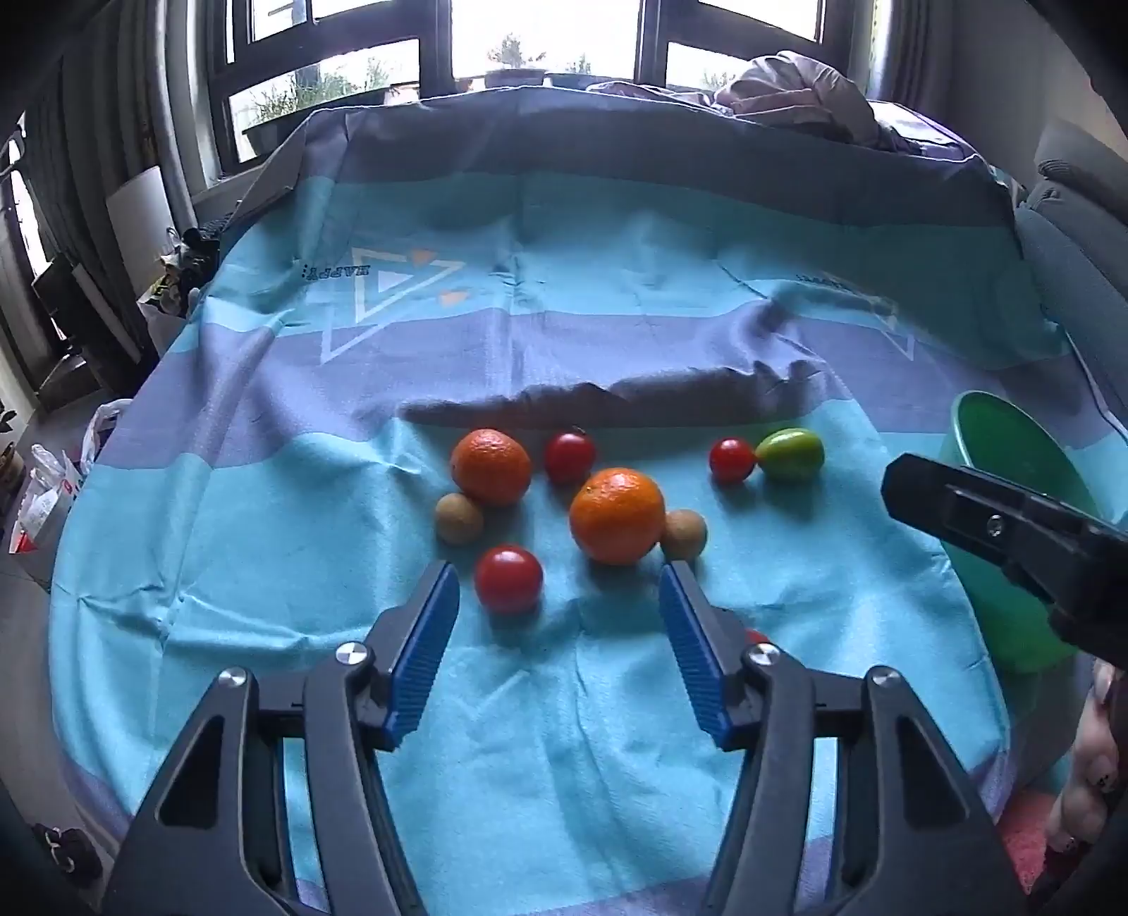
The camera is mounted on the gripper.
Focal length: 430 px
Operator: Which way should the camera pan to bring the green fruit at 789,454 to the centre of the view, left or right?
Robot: right
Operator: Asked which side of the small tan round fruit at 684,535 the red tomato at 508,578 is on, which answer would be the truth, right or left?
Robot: left
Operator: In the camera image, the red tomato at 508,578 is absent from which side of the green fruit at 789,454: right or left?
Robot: right
